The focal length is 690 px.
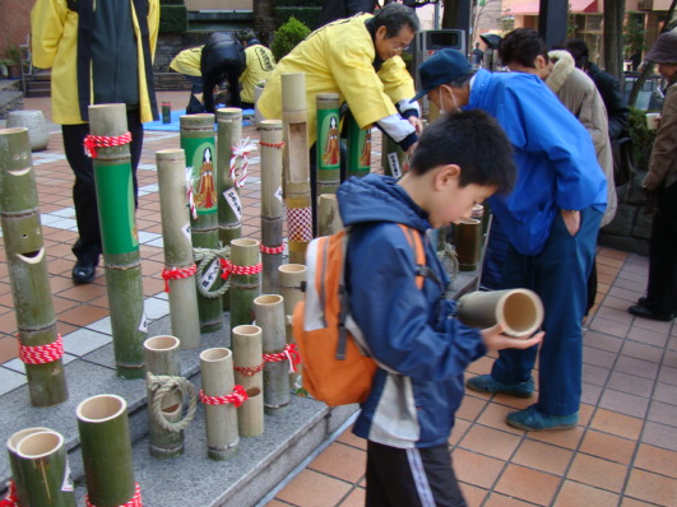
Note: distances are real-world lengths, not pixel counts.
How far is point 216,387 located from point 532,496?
134 cm

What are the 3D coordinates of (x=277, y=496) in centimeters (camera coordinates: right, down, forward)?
(-24, 97, 271)

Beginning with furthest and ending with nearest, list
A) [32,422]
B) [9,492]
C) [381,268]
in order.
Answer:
[32,422] → [9,492] → [381,268]

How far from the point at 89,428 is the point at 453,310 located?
3.68ft

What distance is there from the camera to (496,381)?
3.56 m

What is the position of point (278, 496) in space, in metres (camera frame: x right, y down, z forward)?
(-0.24, 0.97, 2.71)

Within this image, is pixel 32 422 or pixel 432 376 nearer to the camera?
pixel 432 376

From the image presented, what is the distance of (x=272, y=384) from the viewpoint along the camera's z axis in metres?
2.97

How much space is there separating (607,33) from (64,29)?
584 centimetres

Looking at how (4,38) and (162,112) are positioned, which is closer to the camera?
(162,112)

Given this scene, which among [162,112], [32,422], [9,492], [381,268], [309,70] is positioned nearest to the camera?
[381,268]

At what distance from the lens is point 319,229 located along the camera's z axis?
3510mm

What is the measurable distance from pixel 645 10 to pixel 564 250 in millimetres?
25830

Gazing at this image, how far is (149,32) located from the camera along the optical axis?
4.03 metres

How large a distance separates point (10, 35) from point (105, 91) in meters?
16.7

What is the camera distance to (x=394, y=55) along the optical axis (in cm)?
399

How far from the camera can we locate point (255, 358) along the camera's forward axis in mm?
2747

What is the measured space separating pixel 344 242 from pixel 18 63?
719 inches

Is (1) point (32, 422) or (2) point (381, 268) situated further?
(1) point (32, 422)

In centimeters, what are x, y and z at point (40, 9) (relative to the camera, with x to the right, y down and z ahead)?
(-155, -127, 361)

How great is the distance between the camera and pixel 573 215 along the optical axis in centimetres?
295

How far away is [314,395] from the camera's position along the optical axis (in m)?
1.80

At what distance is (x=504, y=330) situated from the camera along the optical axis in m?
1.66
